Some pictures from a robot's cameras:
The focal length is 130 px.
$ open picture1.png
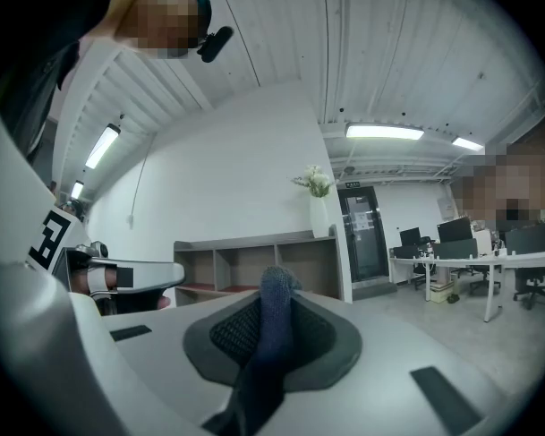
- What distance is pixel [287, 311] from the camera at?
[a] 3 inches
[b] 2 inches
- [a] 3 inches
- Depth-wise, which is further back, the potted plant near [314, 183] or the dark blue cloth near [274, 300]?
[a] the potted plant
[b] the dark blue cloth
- [a] the potted plant
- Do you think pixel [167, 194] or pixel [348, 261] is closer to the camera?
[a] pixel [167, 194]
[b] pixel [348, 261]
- [b] pixel [348, 261]
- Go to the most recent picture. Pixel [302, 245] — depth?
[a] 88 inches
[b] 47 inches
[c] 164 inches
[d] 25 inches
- [d] 25 inches
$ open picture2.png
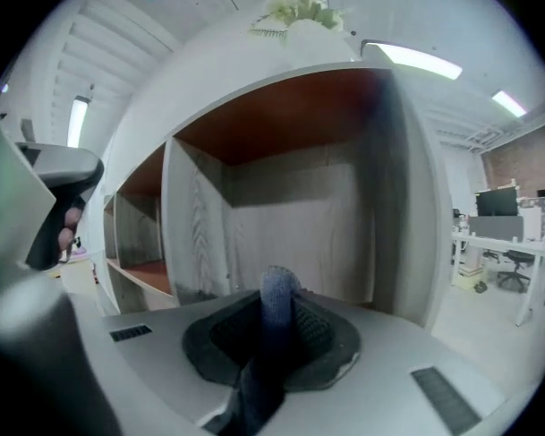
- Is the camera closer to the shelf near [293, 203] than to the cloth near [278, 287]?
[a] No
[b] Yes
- [a] No
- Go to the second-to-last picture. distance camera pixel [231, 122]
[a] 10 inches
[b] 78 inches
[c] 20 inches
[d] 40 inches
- [d] 40 inches
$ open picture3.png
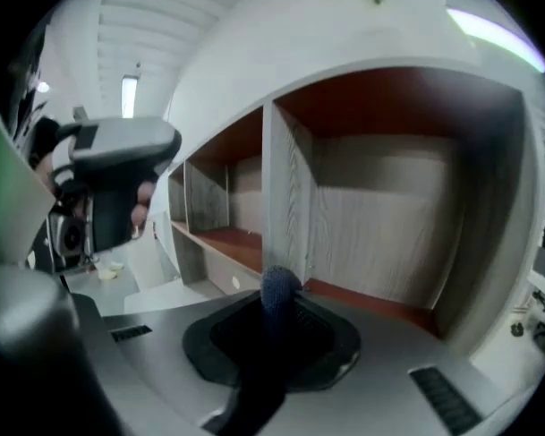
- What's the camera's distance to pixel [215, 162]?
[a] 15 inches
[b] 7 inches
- [a] 15 inches
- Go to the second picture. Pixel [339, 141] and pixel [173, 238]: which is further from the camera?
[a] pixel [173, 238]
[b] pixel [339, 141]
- [b] pixel [339, 141]
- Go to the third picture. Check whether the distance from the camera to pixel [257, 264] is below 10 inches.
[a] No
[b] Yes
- [b] Yes
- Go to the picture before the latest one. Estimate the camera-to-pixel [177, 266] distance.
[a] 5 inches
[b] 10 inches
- [a] 5 inches
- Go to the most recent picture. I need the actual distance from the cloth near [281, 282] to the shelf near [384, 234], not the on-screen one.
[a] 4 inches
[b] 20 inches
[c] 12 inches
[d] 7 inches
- [d] 7 inches
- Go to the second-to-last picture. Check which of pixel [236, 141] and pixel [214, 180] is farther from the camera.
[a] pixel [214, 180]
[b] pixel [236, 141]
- [a] pixel [214, 180]
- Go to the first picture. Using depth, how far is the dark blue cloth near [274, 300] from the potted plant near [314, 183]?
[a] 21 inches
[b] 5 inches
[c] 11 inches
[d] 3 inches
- [a] 21 inches
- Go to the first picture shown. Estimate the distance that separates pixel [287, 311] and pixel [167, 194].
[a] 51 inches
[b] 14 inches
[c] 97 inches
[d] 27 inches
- [a] 51 inches
